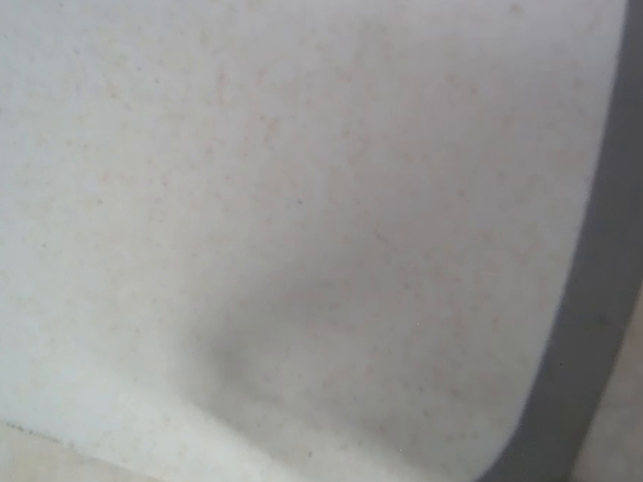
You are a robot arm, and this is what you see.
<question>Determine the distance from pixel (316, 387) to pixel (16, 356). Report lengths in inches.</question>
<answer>Roughly 3.6 inches</answer>
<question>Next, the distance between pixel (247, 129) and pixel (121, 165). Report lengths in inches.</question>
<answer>Roughly 1.4 inches</answer>
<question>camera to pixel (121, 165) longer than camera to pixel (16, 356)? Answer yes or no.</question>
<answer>No</answer>
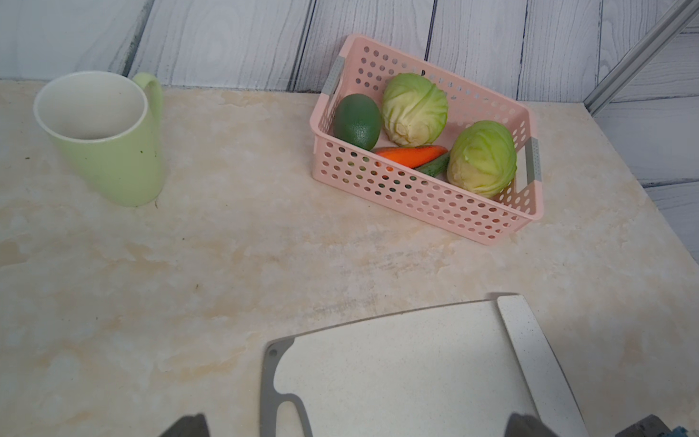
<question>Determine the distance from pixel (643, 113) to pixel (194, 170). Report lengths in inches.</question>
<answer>Roughly 31.8 inches</answer>
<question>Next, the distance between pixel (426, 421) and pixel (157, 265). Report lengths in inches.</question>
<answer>Roughly 11.9 inches</answer>
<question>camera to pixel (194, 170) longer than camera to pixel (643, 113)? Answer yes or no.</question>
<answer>No</answer>
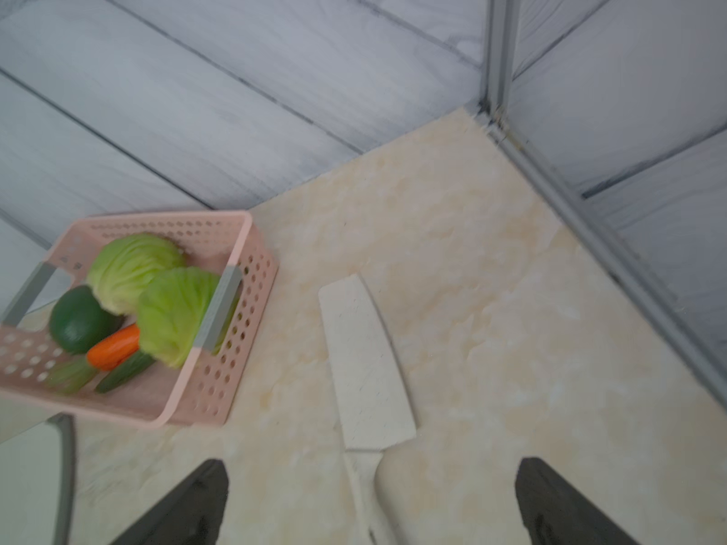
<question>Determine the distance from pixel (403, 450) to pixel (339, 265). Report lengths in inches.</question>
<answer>Roughly 7.5 inches</answer>
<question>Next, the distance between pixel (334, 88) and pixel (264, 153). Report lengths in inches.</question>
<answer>Roughly 4.7 inches</answer>
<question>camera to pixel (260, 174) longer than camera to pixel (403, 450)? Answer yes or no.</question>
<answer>Yes</answer>
